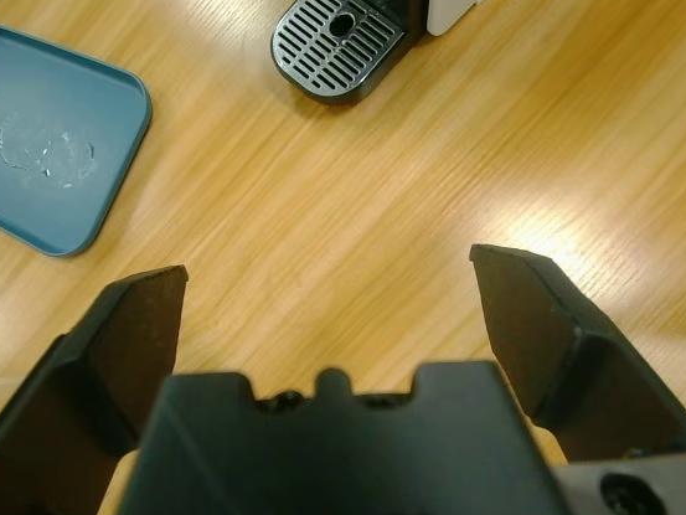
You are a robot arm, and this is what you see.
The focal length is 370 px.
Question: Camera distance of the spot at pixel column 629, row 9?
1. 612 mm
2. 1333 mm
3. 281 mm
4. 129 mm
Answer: 3.

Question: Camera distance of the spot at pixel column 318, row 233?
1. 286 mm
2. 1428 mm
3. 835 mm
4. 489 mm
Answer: 1.

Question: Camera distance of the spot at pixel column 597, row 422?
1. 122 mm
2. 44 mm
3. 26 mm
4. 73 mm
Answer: 4.

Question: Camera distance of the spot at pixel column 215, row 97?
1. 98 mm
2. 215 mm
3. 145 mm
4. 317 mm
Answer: 4.

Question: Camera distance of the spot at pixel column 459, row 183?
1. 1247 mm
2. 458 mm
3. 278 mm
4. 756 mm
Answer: 3.

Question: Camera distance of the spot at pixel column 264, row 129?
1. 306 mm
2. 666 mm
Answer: 1.

